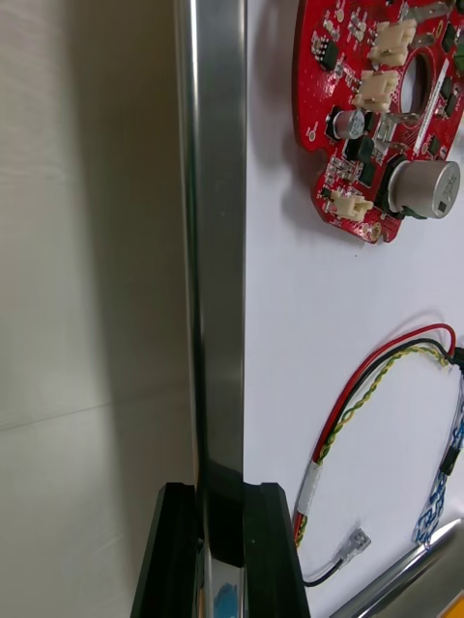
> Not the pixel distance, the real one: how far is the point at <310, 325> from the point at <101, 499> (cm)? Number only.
10.3
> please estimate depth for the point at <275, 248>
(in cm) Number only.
14.1
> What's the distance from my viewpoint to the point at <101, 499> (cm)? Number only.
13.3
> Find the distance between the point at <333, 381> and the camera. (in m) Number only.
0.173
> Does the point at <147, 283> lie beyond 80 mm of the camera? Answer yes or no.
Yes.
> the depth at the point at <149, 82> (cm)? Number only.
9.8
